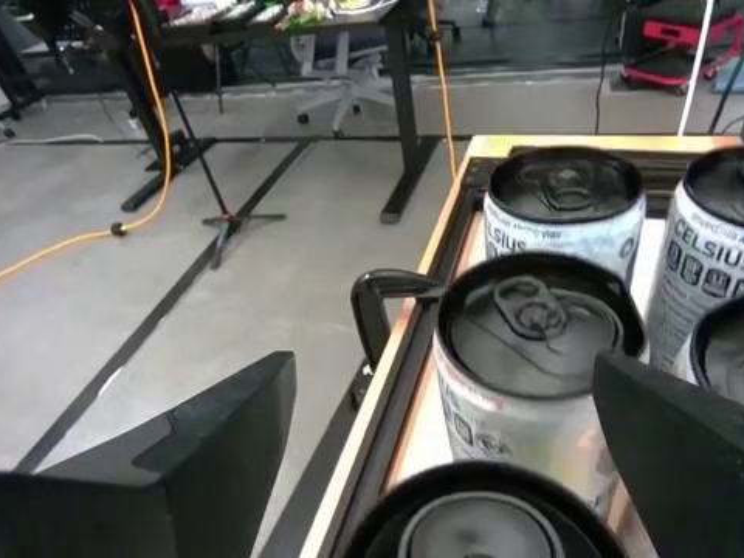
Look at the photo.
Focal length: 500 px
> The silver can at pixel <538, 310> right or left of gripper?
right
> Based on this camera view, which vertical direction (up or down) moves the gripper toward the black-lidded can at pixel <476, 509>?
down
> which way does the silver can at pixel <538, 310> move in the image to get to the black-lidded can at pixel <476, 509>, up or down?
down
